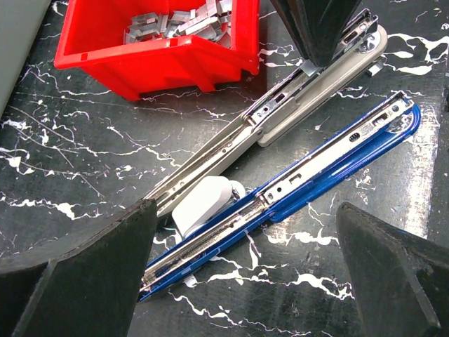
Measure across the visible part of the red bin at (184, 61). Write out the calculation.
Physical size ≈ 18.5 cm
Edge pixels: (57, 50), (257, 50)
Size in pixels = 257 − 57 = 200 px
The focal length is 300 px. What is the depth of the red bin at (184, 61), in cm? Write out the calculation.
Distance from the camera = focal length × physical size ÷ size in pixels = 300 × 18.5 ÷ 200 = 27.8 cm
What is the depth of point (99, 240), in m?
0.094
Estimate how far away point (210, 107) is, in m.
0.309
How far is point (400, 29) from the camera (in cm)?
27.5
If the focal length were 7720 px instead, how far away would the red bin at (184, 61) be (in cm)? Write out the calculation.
Distance from the camera = focal length × physical size ÷ size in pixels = 7720 × 18.5 ÷ 200 = 714.1 cm
